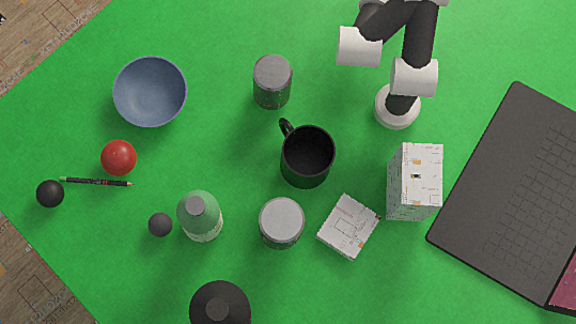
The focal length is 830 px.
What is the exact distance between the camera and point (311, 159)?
1462 millimetres

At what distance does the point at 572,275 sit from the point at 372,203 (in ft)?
1.11

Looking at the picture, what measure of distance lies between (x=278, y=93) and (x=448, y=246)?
386 mm

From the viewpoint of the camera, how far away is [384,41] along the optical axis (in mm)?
1290

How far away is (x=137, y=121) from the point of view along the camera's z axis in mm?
1449

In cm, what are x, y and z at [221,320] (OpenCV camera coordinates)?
(-8.9, 21.2, 111.2)

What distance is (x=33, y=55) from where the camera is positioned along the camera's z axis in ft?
7.39

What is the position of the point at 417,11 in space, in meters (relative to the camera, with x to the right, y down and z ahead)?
(0.192, -0.226, 1.260)

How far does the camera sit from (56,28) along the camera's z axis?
2.27m

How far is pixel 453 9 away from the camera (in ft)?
5.04

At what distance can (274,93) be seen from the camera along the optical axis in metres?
1.38

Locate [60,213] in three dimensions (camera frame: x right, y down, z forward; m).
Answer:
(-0.399, 0.090, 1.429)

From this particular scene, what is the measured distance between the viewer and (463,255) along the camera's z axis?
1.43m

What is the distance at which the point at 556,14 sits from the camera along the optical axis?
1.54 m

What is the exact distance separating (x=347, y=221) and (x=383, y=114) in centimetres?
19.6
